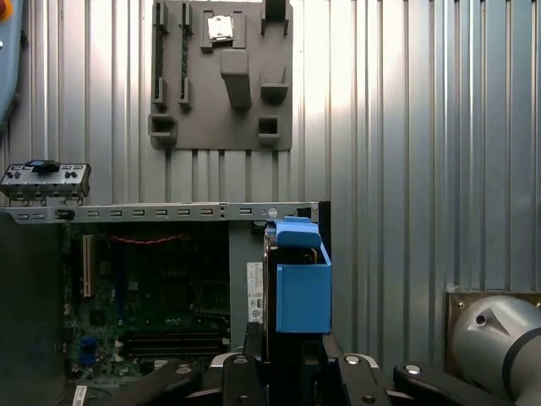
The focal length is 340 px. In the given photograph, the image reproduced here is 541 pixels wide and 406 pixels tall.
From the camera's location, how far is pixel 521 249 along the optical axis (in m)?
0.51

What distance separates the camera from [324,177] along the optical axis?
502 millimetres

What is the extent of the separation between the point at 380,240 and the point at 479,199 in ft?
0.55

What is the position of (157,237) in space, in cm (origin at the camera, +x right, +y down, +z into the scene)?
(-16.1, 4.2, 47.5)

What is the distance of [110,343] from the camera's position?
1.560ft

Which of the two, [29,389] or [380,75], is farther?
[380,75]

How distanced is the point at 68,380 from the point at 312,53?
59.9 centimetres

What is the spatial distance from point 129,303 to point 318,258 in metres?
0.43

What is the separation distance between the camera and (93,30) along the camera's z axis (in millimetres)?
493

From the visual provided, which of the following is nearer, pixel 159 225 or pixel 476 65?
pixel 159 225

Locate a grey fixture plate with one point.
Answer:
(222, 76)

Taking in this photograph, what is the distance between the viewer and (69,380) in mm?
477

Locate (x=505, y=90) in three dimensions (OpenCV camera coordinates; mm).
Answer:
(363, -181, 510)

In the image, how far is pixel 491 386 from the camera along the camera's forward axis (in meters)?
0.44

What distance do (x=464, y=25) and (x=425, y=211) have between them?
292 mm

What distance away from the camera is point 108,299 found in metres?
0.47

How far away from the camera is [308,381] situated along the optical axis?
121 millimetres
